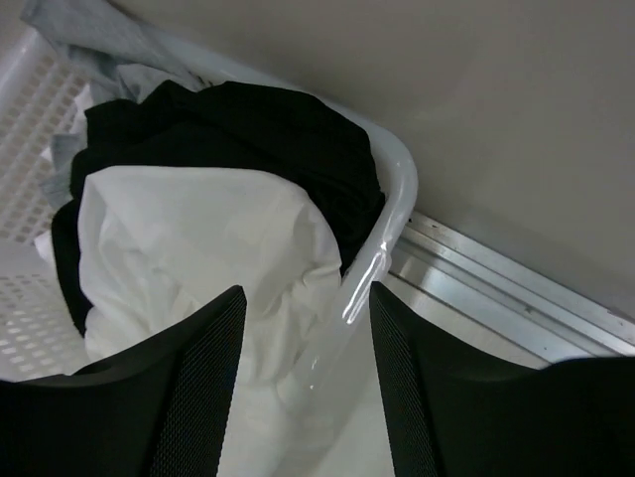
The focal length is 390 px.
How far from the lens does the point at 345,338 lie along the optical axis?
204mm

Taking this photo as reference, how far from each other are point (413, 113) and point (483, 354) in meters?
0.123

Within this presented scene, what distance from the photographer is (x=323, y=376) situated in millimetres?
203

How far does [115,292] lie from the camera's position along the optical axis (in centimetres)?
26.1

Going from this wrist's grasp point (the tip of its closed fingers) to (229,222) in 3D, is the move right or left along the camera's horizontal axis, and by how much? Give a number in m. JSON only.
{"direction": "left", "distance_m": 0.041}

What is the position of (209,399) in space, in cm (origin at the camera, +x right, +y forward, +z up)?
(-2.9, 10.4, -4.2)

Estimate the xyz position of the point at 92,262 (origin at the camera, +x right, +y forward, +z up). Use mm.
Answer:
(-149, 254, -14)

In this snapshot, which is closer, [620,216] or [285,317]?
[620,216]

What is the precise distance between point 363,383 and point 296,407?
0.343ft

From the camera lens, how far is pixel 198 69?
0.250m

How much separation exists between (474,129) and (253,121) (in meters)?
0.115

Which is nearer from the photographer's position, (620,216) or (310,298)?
(620,216)

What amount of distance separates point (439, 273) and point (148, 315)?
0.684 feet

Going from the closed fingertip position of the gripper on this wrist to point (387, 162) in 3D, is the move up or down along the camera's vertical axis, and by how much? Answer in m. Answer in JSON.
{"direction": "up", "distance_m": 0.062}

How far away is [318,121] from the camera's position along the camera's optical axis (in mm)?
206

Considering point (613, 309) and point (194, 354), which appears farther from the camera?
point (613, 309)

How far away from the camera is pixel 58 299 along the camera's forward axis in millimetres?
332

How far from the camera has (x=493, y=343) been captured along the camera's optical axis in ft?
0.911

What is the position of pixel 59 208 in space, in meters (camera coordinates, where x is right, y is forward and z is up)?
(-0.216, 0.320, 0.028)

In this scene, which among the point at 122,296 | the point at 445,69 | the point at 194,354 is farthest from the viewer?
the point at 122,296

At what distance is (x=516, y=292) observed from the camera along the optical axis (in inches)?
11.20

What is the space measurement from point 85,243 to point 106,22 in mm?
152

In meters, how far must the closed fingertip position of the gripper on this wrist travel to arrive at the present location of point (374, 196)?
0.071

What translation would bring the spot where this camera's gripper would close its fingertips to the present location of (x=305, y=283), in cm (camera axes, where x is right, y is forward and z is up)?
(-0.2, 5.6, -0.3)

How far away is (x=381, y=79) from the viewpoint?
0.166 metres

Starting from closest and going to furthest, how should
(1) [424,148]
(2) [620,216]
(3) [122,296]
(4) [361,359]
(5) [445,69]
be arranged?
(5) [445,69], (2) [620,216], (1) [424,148], (3) [122,296], (4) [361,359]

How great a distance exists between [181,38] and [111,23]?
5.4cm
